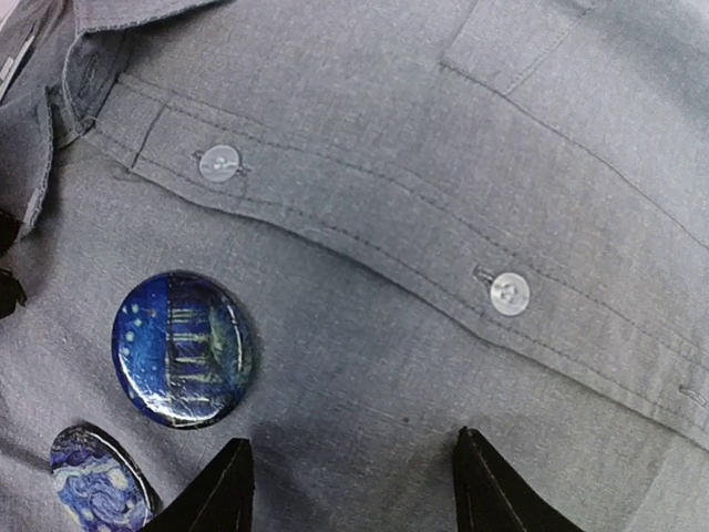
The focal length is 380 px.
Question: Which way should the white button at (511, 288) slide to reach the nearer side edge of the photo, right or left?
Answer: right

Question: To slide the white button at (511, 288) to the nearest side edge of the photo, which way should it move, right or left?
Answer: right

